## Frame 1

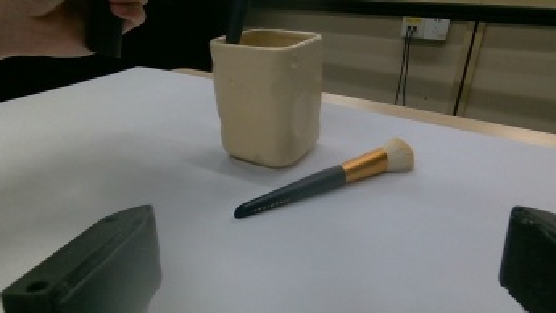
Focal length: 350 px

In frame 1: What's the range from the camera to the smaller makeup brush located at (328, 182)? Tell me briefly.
Approximately 293 mm.

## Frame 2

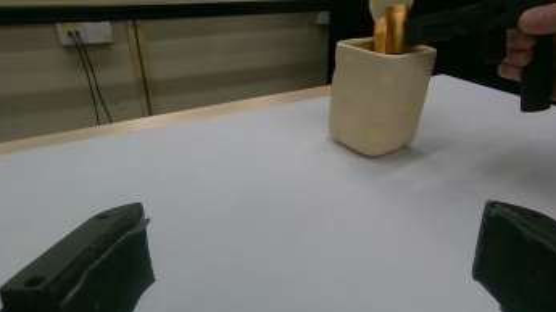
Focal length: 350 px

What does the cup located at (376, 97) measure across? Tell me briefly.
Around 99 mm across.

